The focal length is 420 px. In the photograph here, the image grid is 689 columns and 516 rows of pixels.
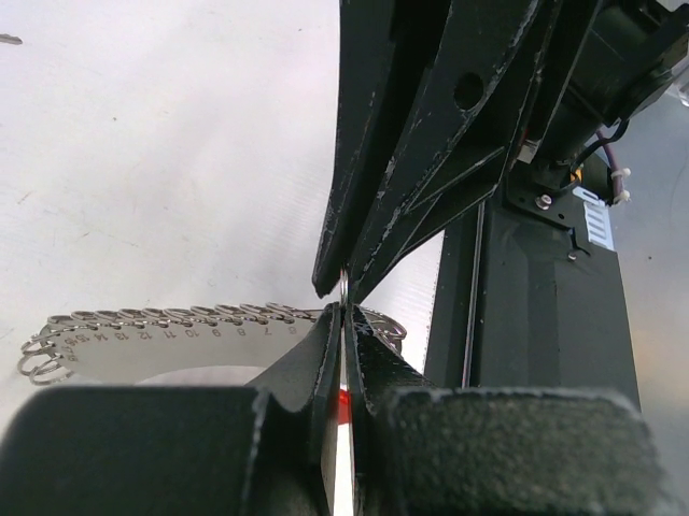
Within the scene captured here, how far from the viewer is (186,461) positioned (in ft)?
0.099

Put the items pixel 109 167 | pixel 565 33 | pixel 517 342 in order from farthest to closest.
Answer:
pixel 517 342 > pixel 109 167 > pixel 565 33

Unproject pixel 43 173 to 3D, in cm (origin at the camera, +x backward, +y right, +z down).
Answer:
(-26.3, -19.1, -5.7)

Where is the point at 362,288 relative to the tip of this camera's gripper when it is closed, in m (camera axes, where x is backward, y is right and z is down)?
(0.003, 0.007, -0.009)

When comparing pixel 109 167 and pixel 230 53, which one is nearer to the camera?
pixel 109 167

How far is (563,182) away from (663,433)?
0.739ft

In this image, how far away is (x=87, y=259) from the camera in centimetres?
24.4

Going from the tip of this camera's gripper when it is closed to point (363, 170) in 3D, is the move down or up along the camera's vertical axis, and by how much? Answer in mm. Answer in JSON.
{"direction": "up", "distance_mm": 48}

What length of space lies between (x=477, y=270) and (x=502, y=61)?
24.5 centimetres

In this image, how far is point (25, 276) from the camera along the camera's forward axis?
0.230 metres

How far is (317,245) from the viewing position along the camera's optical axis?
0.297m

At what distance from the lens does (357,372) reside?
0.086 meters

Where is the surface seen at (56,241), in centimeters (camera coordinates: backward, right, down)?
(-24.4, -16.9, -1.4)

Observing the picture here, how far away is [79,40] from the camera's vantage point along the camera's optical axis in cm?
32.7

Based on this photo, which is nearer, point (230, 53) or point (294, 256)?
point (294, 256)

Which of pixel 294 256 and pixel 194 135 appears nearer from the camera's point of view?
pixel 294 256

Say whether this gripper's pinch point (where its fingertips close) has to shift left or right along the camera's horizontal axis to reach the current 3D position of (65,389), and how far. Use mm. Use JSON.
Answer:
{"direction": "left", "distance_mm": 21}

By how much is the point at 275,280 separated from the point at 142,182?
0.112m

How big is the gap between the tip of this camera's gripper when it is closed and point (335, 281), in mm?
14

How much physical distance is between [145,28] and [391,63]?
330mm

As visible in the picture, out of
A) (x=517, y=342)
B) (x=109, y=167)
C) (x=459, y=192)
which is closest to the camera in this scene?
(x=459, y=192)

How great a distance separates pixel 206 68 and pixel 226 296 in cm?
21.2

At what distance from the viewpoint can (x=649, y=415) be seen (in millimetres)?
302

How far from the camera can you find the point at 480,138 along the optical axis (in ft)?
0.488

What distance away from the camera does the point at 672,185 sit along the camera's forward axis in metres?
0.473

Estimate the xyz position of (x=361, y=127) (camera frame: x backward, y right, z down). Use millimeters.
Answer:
(-132, 5, -43)

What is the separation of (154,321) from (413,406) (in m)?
0.175
